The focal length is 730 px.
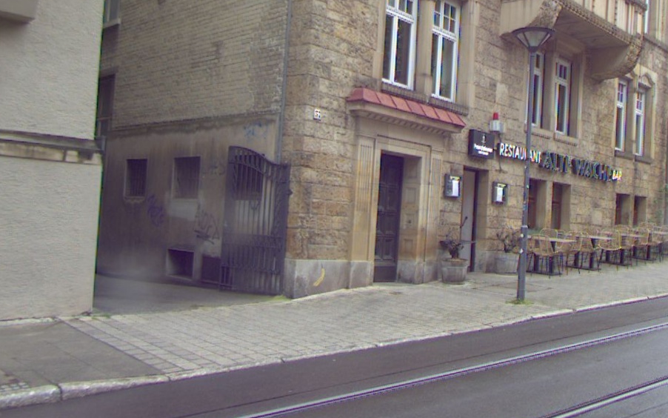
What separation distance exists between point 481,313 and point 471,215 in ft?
18.3

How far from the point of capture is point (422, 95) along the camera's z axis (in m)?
13.6

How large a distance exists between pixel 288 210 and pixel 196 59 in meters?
3.94

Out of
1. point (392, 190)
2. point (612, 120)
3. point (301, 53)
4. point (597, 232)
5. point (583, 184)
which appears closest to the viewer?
point (301, 53)

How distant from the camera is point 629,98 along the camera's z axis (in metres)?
21.1

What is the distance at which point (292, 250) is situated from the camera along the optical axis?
1134 centimetres

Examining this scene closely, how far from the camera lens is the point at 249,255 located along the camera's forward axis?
1196 centimetres

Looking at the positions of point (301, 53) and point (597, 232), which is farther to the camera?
point (597, 232)

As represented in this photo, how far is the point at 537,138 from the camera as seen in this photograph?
17.0m

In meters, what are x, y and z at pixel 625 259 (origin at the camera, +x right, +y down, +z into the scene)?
(7.18, 1.19, 17.90)

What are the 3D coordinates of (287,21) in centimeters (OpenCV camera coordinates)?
(-73, -290, 1163)

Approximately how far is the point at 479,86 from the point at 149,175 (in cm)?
697

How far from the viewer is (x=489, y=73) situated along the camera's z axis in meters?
15.3

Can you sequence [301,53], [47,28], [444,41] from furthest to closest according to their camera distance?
[444,41], [301,53], [47,28]

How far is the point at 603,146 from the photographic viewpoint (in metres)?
19.7

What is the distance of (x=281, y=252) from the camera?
11.4 m

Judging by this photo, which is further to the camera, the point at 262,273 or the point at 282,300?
the point at 262,273

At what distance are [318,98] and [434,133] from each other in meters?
3.19

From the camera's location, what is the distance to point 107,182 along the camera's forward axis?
1589 cm

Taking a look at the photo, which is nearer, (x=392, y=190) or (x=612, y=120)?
(x=392, y=190)

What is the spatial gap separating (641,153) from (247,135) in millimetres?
14336

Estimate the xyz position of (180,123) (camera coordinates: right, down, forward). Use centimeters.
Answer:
(-292, -157, 1386)

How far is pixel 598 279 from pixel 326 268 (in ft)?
19.2
